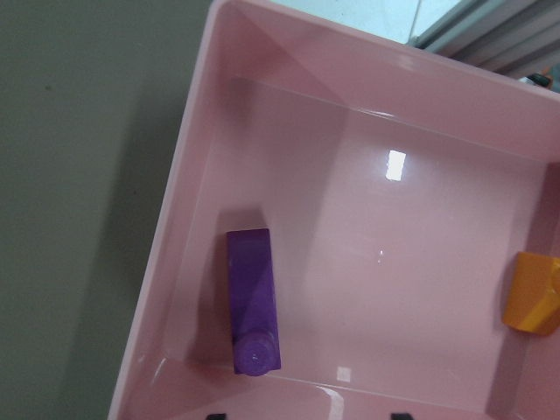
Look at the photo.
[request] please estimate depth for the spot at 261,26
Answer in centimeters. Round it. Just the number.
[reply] 23
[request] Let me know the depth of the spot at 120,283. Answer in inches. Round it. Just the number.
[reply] 12
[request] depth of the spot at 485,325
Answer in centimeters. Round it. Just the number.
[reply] 34
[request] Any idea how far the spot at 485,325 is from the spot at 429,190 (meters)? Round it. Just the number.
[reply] 0.12
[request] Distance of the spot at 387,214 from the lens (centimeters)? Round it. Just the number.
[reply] 33
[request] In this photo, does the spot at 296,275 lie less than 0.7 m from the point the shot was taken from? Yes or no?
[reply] Yes
